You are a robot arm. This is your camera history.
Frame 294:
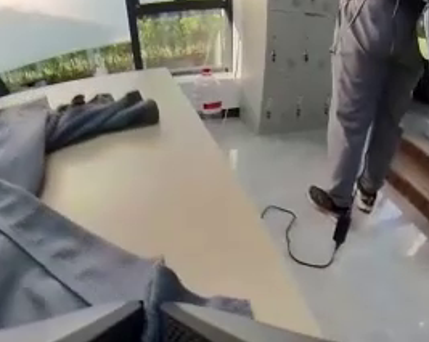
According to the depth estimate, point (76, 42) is 6 feet from the camera.
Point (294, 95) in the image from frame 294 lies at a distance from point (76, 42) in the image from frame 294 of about 7 feet.
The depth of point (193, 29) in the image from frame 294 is 7 feet.
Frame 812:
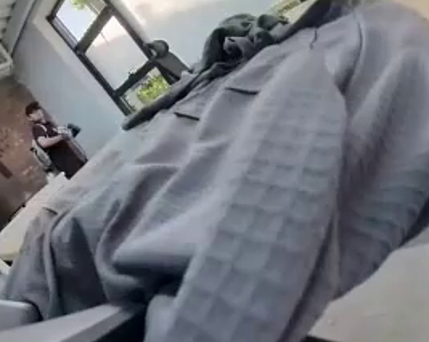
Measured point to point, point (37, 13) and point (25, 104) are 5 feet apart.
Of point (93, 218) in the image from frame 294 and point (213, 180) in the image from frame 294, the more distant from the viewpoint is point (213, 180) in the image from frame 294.
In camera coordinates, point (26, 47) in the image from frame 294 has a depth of 6 feet.
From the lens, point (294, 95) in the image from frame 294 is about 6 feet away.
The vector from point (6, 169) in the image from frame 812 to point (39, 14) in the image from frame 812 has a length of 8 feet.
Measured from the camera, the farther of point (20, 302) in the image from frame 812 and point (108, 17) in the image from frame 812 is point (108, 17) in the image from frame 812.
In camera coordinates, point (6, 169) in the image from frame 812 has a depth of 4 feet.
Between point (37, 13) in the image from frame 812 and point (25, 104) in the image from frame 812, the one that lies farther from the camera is point (25, 104) in the image from frame 812.
